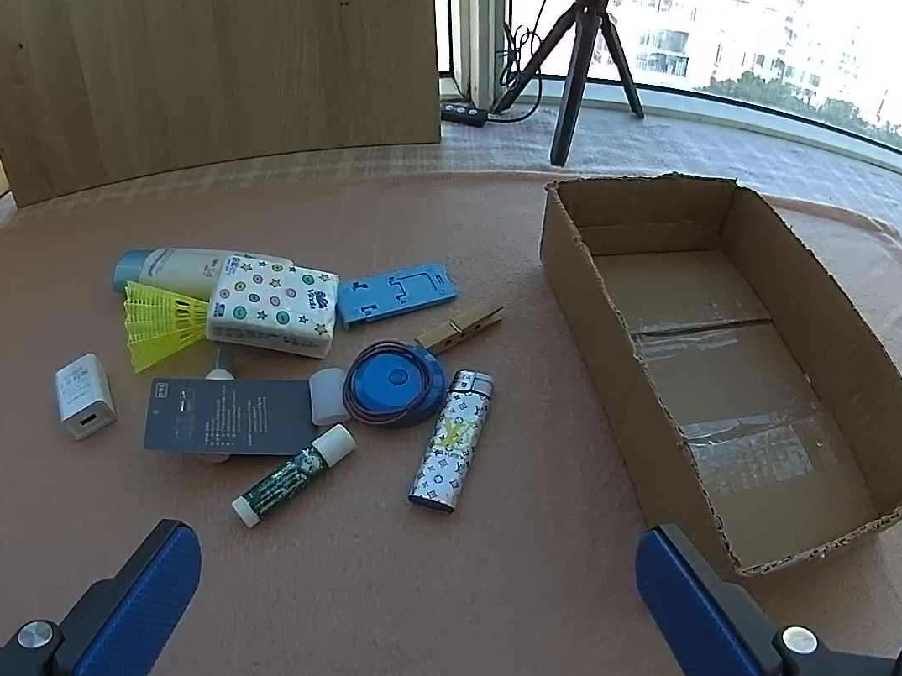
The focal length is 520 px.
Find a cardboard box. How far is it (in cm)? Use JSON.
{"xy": [589, 315], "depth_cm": 27.0}
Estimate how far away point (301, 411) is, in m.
0.283
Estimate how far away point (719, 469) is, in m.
0.238
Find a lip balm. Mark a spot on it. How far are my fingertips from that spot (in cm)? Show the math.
Where the fingertips would meet: at (420, 520), depth ≈ 12.9 cm
Lip balm: at (291, 476), depth ≈ 24.9 cm
Forward = object depth − fingertip depth = 24.9 − 12.9 = 12.0 cm
Right of the fingertips ≈ -6.2 cm
Down from the fingertips ≈ 1.3 cm
Distance = √(forward² + right² + down²) = √(12.0² + (-6.2)² + 1.3²) = 13.6 cm
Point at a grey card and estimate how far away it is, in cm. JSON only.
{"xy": [228, 420], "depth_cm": 27.0}
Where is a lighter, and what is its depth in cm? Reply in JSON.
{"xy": [450, 441], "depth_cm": 25.7}
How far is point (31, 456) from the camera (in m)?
0.273
